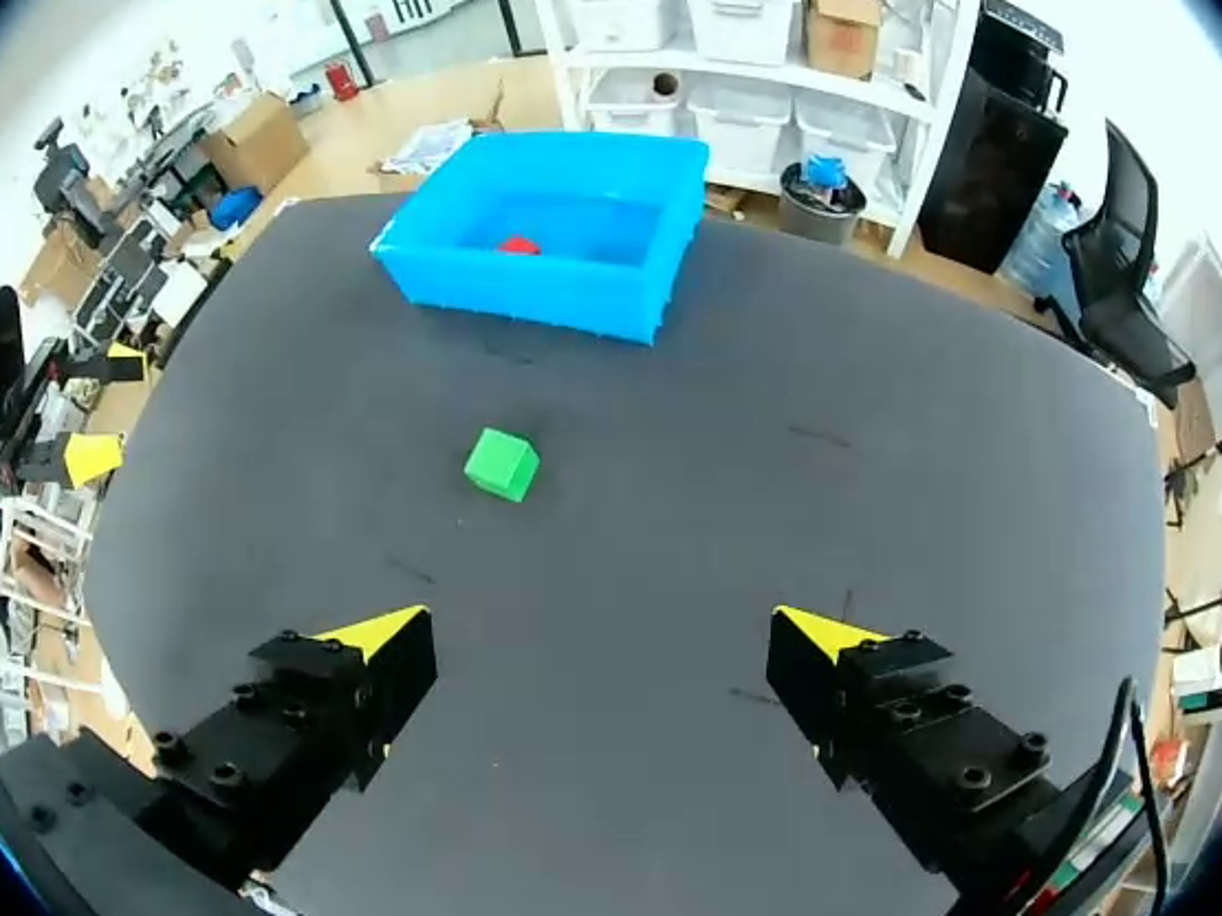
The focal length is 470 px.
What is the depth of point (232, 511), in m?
0.294
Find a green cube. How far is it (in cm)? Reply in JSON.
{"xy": [505, 465], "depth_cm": 25.5}
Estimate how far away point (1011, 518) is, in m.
0.230
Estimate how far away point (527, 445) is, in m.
0.259
